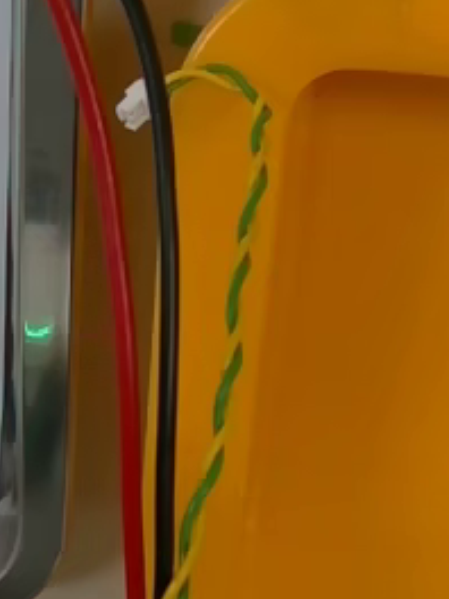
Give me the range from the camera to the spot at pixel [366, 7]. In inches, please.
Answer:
4.5 inches
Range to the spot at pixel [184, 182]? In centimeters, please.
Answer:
12.7 centimeters
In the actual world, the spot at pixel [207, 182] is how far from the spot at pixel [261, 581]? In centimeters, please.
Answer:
13.9 centimeters
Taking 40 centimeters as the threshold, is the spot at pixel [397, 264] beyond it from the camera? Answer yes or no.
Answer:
no
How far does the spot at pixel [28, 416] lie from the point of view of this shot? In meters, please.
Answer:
0.193 meters
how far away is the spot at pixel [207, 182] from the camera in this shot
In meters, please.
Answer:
0.127 meters
